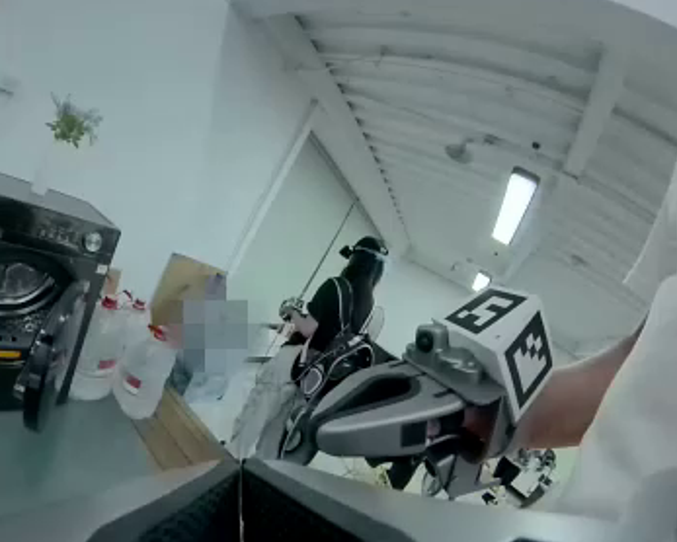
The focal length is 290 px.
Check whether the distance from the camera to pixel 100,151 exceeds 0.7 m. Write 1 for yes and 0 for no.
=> 1
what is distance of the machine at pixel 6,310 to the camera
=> 0.57 m.
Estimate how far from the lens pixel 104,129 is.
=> 1.20 m.
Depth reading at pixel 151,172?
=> 1.55 m.
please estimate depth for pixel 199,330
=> 1.87 m.
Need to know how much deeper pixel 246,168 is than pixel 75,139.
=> 1.46 m.
